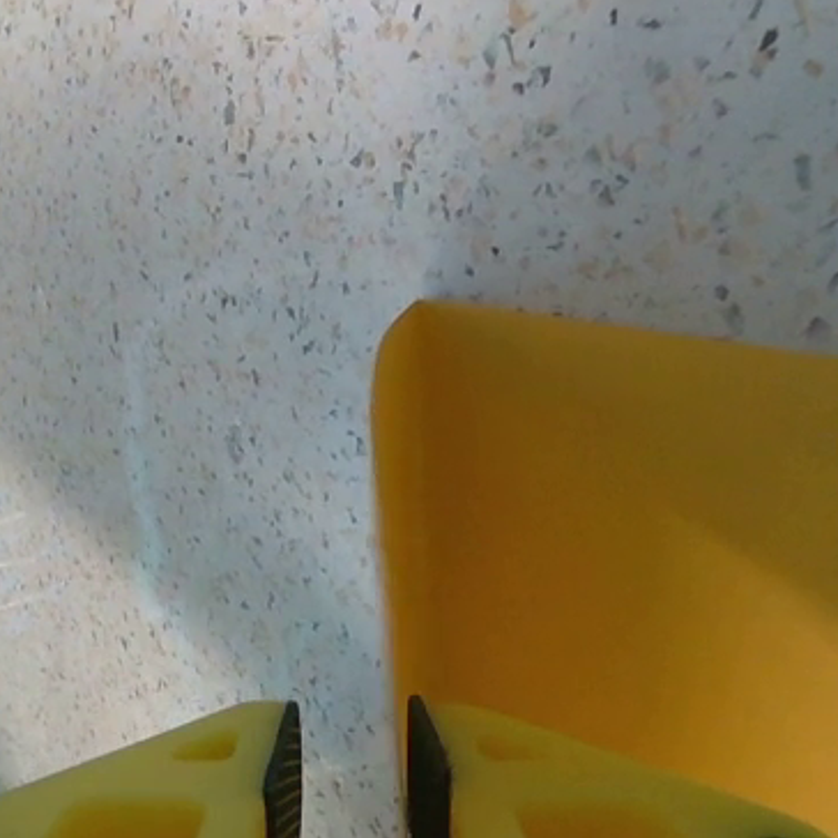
### how far is the paper at column 707, row 611 off the gripper centerline, left or right?
Right 4.4cm

### I need the approach-axis distance from the fingertips to the paper at column 707, row 611.
About 2.2cm

